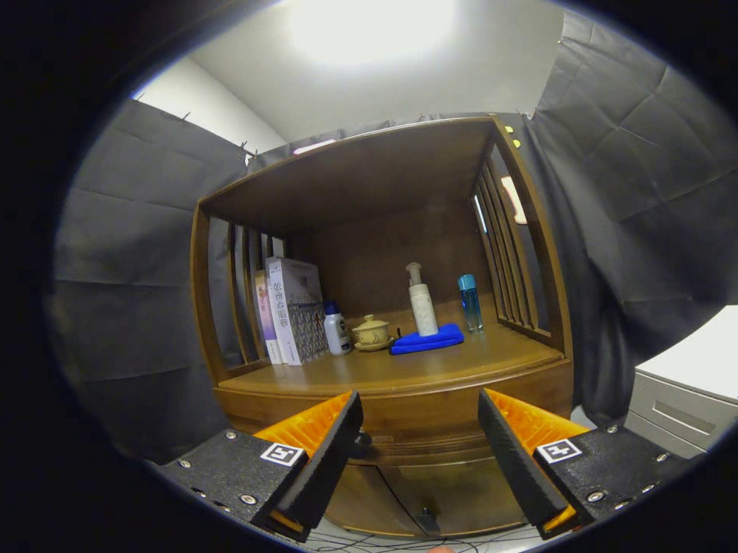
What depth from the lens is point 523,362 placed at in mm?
249

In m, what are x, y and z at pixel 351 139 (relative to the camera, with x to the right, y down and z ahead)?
(-0.037, -0.236, 0.328)

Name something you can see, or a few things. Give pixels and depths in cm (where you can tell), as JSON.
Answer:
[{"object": "countertop", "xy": [380, 372], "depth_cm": 35.3}, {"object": "blue cloth", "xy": [426, 340], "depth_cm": 44.6}, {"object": "cabinet", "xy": [410, 491]}, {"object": "drawer", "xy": [422, 426], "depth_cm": 24.3}]

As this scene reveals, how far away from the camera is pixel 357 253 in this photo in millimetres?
684

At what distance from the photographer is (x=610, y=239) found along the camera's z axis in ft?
2.130

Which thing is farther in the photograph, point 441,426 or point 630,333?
point 630,333

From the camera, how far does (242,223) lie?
1.772 feet

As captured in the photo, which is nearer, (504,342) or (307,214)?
(504,342)

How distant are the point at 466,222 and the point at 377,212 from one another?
23.7 cm

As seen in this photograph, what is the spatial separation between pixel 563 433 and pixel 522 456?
0.082ft

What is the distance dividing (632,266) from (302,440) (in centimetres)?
112.1

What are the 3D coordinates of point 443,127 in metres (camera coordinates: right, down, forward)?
(0.097, -0.257, 0.299)

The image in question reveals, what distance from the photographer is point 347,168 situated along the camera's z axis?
0.405m

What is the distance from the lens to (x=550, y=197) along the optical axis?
0.942 m

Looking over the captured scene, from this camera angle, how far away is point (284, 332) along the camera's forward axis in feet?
1.604

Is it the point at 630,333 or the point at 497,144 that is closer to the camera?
the point at 497,144

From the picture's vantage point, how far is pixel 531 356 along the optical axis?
0.256 metres

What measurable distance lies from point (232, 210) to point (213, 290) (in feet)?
2.250
